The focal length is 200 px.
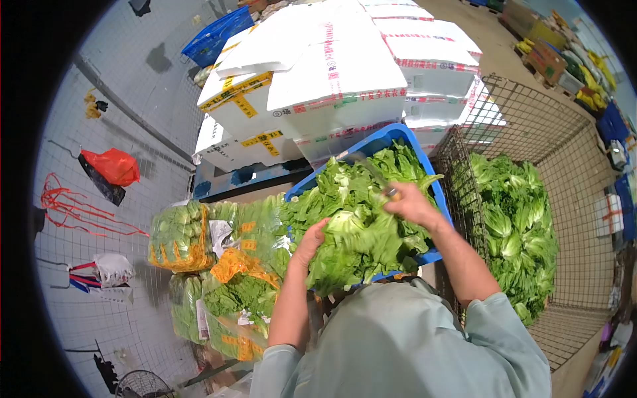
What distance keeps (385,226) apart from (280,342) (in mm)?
331

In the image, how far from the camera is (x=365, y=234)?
394mm

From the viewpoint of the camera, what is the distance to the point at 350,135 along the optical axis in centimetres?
81.1

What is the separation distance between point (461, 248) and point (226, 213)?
1256mm

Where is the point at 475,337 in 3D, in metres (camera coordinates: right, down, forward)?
(0.206, 0.198, 0.231)

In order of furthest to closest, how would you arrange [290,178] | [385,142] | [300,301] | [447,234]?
[290,178] > [385,142] > [300,301] > [447,234]

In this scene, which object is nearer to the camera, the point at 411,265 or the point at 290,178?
the point at 411,265

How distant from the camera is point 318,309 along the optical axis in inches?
40.08

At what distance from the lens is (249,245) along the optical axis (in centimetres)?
104.3

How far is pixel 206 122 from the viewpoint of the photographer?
3.926 ft

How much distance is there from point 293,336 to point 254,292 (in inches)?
25.65

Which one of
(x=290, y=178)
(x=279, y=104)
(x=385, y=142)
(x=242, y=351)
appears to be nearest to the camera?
(x=279, y=104)

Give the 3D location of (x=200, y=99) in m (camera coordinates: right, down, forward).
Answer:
(-1.113, -0.870, 1.073)

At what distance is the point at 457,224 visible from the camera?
3.424ft

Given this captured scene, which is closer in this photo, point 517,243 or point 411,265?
point 411,265

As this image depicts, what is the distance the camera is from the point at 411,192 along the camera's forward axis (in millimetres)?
386

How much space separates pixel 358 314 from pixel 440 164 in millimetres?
1194

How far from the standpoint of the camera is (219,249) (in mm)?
1049

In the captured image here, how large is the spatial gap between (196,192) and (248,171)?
0.716 meters

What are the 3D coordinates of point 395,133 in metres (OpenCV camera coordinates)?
(0.182, -0.294, 0.701)

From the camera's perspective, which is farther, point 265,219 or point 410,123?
point 265,219

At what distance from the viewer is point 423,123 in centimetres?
93.5

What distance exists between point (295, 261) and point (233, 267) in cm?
41.9
